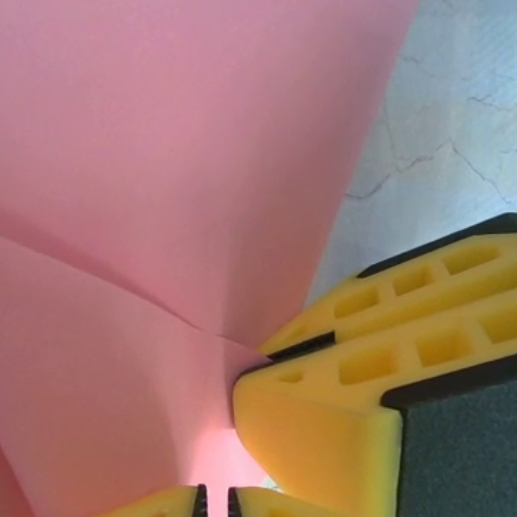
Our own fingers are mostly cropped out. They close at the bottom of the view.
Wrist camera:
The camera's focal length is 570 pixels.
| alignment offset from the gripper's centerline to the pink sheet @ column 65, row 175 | 2.0 cm to the left / 5.5 cm up |
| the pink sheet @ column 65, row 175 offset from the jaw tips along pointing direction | 0.6 cm |
